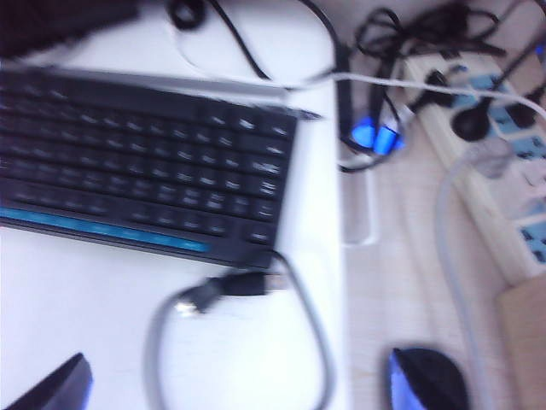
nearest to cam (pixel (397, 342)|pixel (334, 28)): pixel (397, 342)
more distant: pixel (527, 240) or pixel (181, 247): pixel (527, 240)
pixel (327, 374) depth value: 25.9 centimetres
